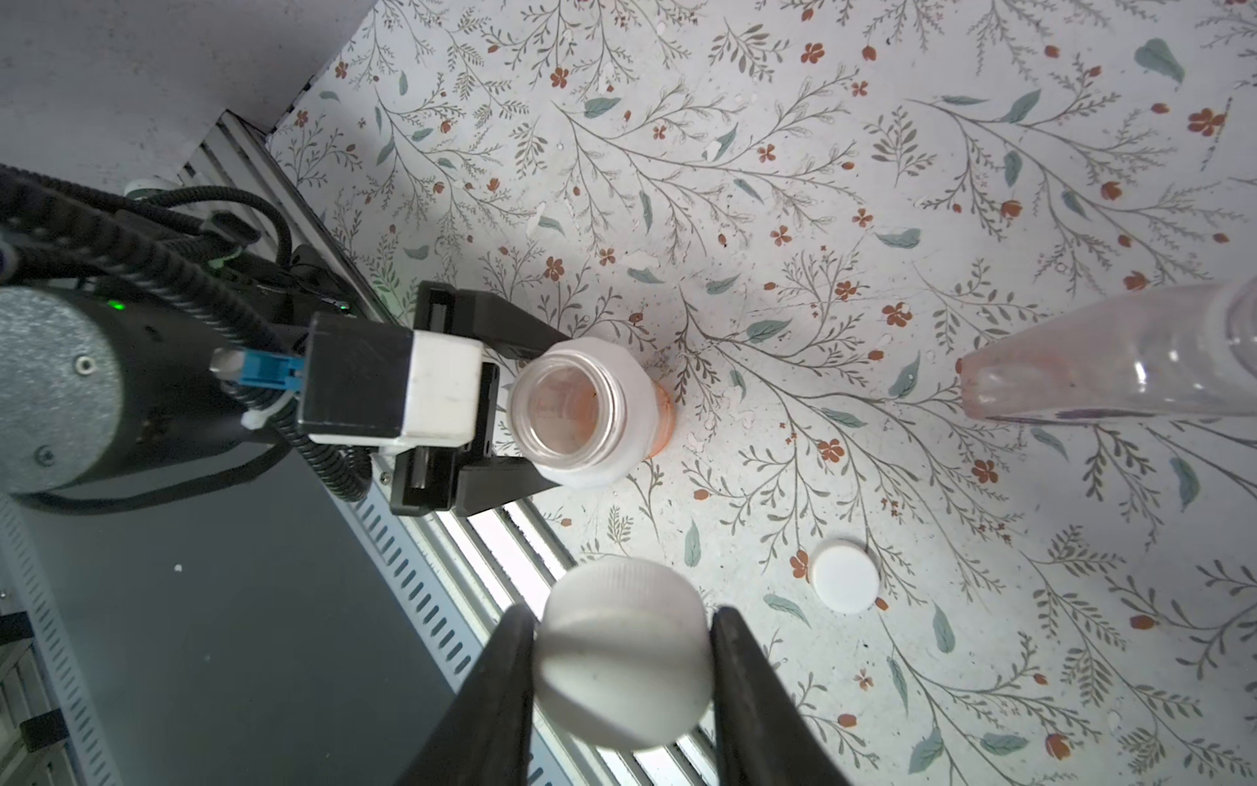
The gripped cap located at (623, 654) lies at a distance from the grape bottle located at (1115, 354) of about 0.216 metres.
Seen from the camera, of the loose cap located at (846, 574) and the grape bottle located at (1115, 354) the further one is the loose cap.
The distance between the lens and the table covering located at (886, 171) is 0.308 metres.
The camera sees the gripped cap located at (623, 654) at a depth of 0.081 metres.
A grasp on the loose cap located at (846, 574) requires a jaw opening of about 0.040 metres.
